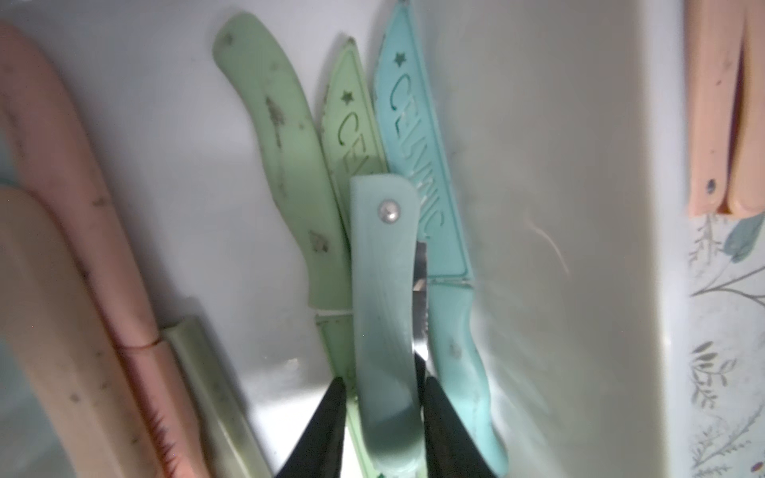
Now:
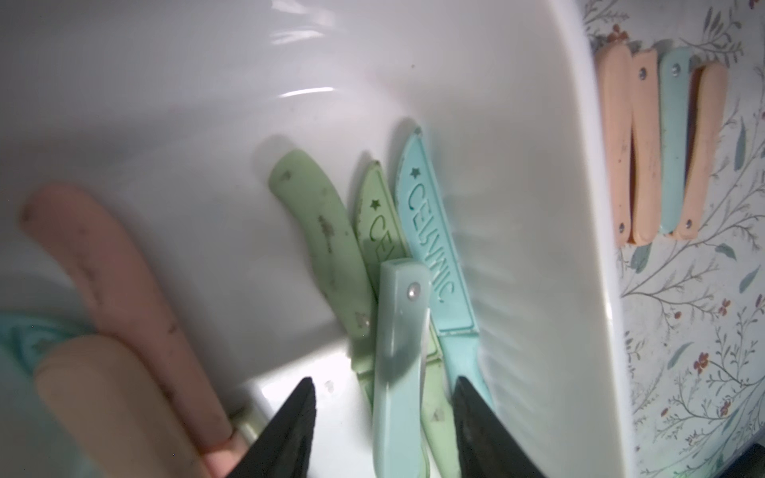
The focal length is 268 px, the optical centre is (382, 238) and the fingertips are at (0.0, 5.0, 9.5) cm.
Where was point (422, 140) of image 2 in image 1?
[410, 11]
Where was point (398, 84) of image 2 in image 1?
out of view
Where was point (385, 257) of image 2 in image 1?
[356, 168]
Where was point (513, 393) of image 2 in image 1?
[521, 381]
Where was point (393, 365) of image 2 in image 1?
[364, 304]
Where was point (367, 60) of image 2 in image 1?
out of view
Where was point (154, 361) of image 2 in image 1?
[74, 231]
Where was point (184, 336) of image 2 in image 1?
[116, 217]
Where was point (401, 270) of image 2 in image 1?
[369, 181]
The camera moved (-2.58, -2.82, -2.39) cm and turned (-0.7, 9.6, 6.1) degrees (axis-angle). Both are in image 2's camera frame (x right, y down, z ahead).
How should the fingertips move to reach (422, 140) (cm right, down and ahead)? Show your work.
Match in image 1: (410, 11)
Lens distortion: small
With the camera's turn undone = (410, 11) rotated by (0.7, -9.6, -6.1) degrees = (340, 5)
Parallax in y = 5 - 140 = -135 px
Pixels from centre = 5 - 238 = -233 px
Depth = (focal length * move down - pixels from centre * move ahead) / parallax = (268 * (-2.82) - (-233) * (-2.39)) / (-135) = (-755.76 - 556.87) / (-135) = -1312.63 / (-135) = 9.7 cm
Right of the camera: about 1.5 cm
Down from the camera: about -3.3 cm
From the fingertips = (right, down, depth) - fingertips = (1.5, -3.3, 9.7) - (0.0, 5.0, 9.5) = (1.5, -8.3, 0.2) cm
Is that point where the fingertips would close? no
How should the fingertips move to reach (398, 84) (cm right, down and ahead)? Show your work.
Match in image 1: out of view, so can't triangulate
Estimated depth: about 9.0 cm
Right of the camera: about 0.6 cm
Down from the camera: about -4.9 cm
From the fingertips = (right, down, depth) - fingertips = (0.6, -4.9, 9.0) - (0.0, 5.0, 9.5) = (0.6, -9.9, -0.5) cm
Is that point where the fingertips would close? no
